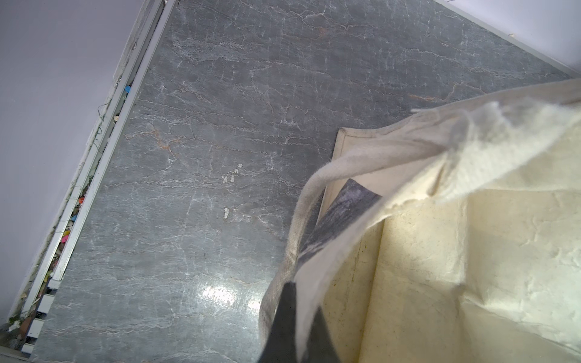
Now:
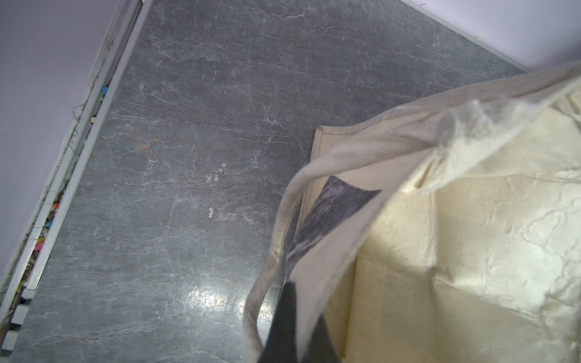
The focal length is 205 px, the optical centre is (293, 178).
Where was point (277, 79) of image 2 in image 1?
[295, 80]
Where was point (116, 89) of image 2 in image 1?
[138, 88]
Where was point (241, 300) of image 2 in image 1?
[254, 303]
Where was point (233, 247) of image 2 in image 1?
[247, 248]
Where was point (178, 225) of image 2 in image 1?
[194, 224]
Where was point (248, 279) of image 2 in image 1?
[261, 282]
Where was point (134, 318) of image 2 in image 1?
[150, 314]
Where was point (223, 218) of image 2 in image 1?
[238, 219]
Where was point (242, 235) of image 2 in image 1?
[256, 237]
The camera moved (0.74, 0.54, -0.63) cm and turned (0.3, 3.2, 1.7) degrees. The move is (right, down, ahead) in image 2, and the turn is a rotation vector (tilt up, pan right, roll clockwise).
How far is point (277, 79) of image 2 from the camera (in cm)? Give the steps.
In image 1: (295, 80)
Lens distortion: small, but non-square pixels can throw off triangulation
Depth by eye ≈ 34.0 cm
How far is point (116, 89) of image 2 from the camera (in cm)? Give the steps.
In image 1: (138, 88)
Lens distortion: small
Corrected for the turn = (138, 88) rotated by (-0.3, -3.2, -1.7) degrees = (117, 90)
Shift in x = 117 - 116 = 1 px, too small to triangulate
Depth by eye ≈ 28.9 cm
